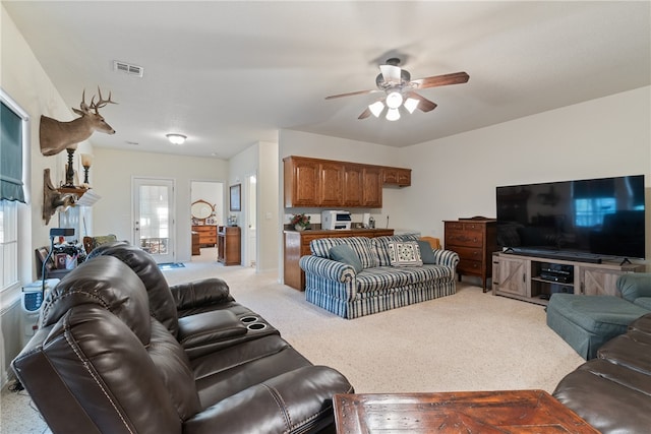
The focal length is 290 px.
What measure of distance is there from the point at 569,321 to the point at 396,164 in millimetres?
4427

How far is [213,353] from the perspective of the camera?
5.08 ft

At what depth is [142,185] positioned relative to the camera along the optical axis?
6.84 metres

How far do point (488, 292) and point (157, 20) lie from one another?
5136 mm

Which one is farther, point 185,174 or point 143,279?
point 185,174

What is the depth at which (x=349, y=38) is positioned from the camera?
2.38 m

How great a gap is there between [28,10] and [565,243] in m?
5.74

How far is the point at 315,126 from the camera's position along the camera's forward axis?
4.89m

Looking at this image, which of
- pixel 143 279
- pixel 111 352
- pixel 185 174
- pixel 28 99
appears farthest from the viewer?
pixel 185 174

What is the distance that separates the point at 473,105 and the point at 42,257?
501 cm

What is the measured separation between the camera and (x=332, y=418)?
100cm

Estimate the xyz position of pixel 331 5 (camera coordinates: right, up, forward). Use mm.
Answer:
(38, 1453, 2010)

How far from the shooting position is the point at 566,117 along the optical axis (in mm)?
4012

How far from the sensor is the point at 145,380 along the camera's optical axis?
2.43ft

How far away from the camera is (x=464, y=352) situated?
2596 mm

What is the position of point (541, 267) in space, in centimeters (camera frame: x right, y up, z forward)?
(298, -70, 404)

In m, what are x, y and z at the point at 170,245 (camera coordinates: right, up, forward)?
(-3.78, -0.69, 7.14)

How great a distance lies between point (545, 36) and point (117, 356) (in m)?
3.37

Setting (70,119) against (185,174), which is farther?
(185,174)

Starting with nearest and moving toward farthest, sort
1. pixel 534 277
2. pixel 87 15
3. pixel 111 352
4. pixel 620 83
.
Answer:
pixel 111 352 → pixel 87 15 → pixel 620 83 → pixel 534 277

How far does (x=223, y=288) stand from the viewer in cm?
236

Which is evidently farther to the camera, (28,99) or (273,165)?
(273,165)

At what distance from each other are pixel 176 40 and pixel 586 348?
13.8ft
